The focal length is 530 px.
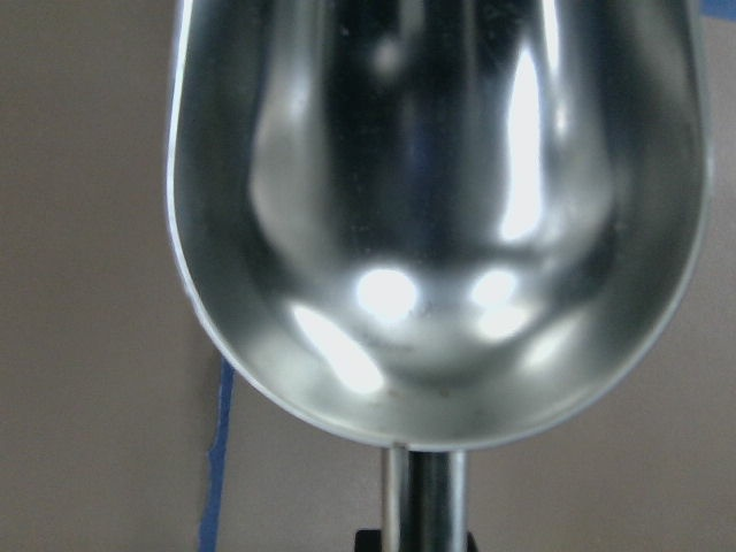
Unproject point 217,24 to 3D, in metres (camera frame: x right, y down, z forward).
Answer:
(-0.033, -0.055, 0.117)

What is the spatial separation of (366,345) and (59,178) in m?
0.200

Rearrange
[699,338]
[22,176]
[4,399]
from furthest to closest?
[699,338] > [4,399] > [22,176]

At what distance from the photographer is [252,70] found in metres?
0.124

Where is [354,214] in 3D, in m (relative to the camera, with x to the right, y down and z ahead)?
(-0.003, -0.014, 0.124)

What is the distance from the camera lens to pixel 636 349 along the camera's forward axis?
4.57 inches

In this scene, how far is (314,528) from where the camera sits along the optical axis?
29.2 cm

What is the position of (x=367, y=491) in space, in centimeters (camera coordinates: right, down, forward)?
(-0.1, 11.9, 29.1)

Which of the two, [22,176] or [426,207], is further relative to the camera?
[22,176]

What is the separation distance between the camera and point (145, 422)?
0.895 ft

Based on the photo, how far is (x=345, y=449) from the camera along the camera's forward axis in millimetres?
285

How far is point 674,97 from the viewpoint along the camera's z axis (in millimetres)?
126

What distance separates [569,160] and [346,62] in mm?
57

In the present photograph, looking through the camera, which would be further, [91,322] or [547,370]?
[91,322]

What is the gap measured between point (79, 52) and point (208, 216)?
170 millimetres

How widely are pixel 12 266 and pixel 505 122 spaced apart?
24.1 cm

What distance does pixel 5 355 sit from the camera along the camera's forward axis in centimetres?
26.0

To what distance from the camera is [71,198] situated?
248 millimetres

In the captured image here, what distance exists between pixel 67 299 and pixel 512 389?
228 mm

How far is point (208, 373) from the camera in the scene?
270 mm

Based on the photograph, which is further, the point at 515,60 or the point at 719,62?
the point at 719,62

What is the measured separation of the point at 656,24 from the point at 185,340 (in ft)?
0.762

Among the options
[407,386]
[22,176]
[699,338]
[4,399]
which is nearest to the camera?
[407,386]
